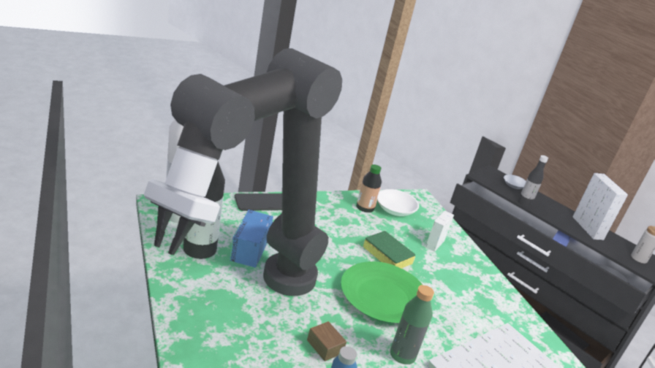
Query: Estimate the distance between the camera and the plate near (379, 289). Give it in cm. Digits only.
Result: 130
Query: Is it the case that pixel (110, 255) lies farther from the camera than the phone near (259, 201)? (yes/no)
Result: Yes.
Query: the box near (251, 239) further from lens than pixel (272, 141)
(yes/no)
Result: No.
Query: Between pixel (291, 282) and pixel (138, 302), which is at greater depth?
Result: pixel (138, 302)
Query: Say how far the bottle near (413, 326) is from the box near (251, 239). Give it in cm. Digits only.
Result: 41
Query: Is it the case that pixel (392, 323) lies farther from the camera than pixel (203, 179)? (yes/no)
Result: Yes.
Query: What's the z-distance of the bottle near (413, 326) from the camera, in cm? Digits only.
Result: 107
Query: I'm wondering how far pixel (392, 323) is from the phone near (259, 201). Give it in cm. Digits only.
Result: 50
